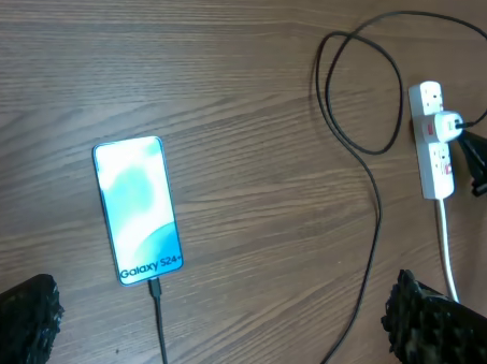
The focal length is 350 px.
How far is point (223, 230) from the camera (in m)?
0.447
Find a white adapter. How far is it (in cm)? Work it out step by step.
Position in the image: (435, 121)
Edges: (432, 82), (448, 195)
Size in pixels = sqrt((448 - 432)^2 + (195 - 82)^2) = 114 px
Actual size ≈ 20.4 cm
Distance from the camera = focal length * actual size / size in pixels = 350 * 20.4 / 114 = 62.6 cm
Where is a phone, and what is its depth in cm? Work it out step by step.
Position in the image: (129, 159)
Edges: (125, 140), (151, 279)
Size in pixels = sqrt((151 - 125)^2 + (279 - 140)^2) = 141 px
Actual size ≈ 15.9 cm
Distance from the camera = focal length * actual size / size in pixels = 350 * 15.9 / 141 = 39.5 cm
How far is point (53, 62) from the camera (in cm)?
36.2
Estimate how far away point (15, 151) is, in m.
0.345
